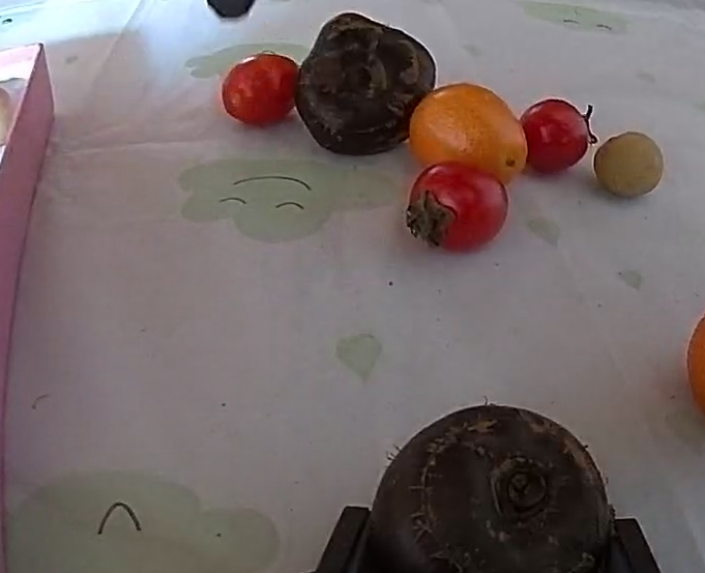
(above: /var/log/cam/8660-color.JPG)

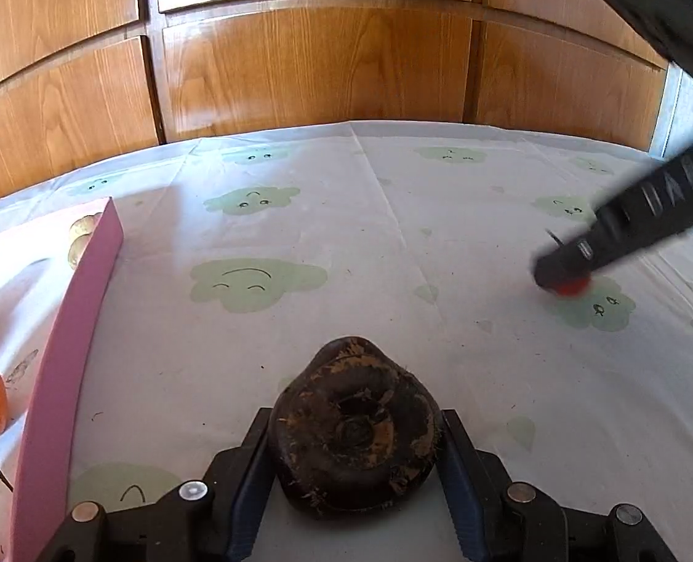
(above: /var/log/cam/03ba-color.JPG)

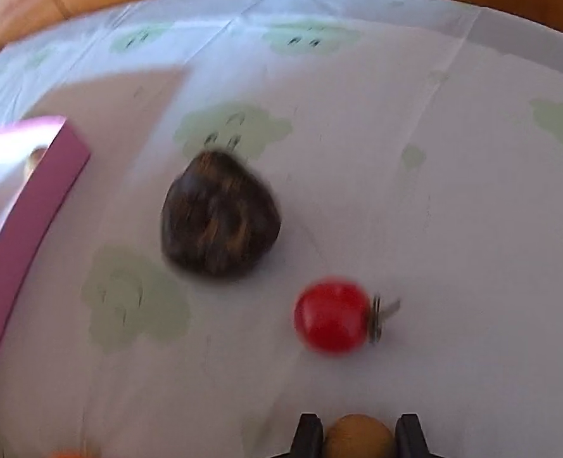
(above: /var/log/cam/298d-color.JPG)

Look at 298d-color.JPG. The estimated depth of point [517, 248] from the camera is 13.2 centimetres.
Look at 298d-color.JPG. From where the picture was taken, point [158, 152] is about 20.7 centimetres away.
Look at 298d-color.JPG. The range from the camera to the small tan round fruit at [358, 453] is 8.8 centimetres.
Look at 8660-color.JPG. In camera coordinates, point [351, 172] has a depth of 20.7 centimetres.
